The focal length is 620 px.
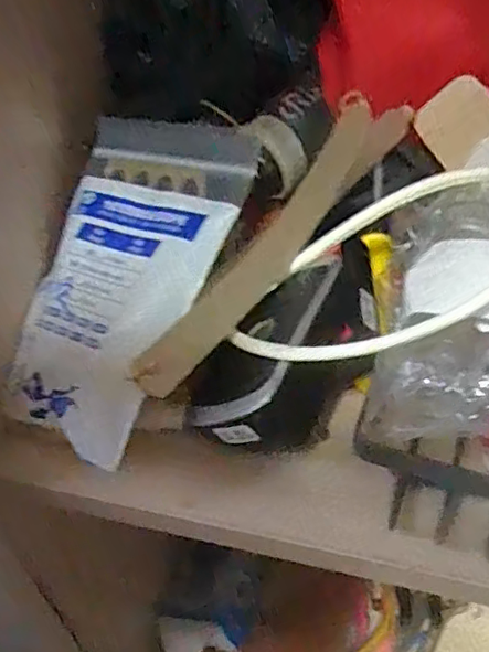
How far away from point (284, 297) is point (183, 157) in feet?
0.235

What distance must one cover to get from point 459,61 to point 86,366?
25.2 cm

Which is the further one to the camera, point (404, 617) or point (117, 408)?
point (404, 617)

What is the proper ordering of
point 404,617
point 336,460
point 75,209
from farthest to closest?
point 404,617
point 75,209
point 336,460

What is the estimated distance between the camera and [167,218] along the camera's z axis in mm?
268

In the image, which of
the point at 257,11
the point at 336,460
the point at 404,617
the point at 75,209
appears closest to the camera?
the point at 336,460

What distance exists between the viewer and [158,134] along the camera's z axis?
29.5 centimetres

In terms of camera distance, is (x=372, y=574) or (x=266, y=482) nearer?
(x=372, y=574)

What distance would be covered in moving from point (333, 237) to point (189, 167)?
0.218 feet

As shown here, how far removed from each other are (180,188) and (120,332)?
0.220ft

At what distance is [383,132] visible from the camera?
1.138 ft

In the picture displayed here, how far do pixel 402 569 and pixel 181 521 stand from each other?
93mm

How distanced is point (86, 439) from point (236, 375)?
0.066 meters

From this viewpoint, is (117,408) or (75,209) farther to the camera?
(75,209)

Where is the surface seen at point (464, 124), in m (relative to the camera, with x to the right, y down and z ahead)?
(0.108, -0.096, 0.335)

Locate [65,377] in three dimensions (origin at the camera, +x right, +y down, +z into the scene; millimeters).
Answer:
(-70, 21, 248)

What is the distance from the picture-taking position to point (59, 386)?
0.249 m

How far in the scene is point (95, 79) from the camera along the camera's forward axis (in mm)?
290

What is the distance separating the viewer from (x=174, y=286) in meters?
0.249

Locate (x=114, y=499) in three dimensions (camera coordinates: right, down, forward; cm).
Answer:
(-5.7, 7.4, 26.1)

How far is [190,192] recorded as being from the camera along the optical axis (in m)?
0.270

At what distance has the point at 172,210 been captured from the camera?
10.58 inches

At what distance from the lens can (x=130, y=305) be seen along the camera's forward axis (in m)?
0.251
